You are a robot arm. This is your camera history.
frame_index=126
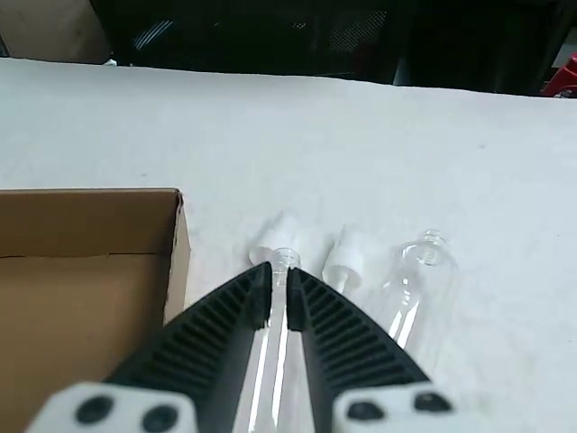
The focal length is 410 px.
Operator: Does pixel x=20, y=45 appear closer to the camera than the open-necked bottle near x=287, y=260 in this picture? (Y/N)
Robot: N
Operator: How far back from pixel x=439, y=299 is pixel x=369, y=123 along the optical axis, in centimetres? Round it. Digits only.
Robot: 16
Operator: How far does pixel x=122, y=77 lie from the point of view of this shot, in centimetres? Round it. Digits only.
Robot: 48
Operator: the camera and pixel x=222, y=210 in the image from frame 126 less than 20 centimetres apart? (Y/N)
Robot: N
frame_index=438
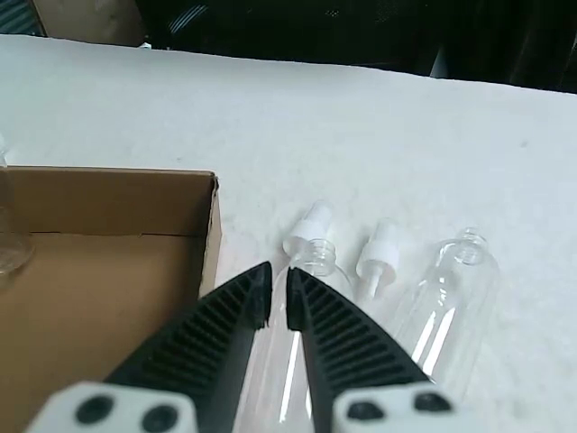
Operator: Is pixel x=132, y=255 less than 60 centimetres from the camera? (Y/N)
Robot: Y
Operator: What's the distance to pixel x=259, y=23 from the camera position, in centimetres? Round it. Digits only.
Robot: 64
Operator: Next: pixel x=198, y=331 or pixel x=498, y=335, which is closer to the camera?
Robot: pixel x=198, y=331
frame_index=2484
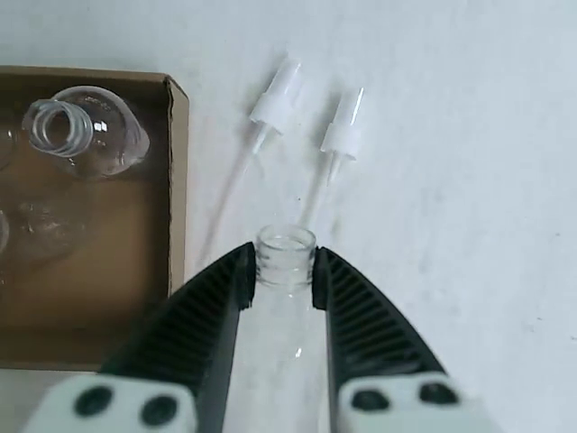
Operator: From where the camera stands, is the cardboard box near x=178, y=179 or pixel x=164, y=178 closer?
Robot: cardboard box near x=178, y=179
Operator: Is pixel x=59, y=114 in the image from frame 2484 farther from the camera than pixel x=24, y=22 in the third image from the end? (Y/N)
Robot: N
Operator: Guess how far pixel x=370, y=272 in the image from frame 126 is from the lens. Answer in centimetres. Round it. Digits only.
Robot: 28
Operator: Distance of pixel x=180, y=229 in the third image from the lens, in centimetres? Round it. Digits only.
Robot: 25
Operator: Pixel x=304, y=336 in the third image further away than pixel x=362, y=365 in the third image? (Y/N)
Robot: Y
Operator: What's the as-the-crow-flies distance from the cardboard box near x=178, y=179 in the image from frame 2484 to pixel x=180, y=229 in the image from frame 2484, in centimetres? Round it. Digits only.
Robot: 3
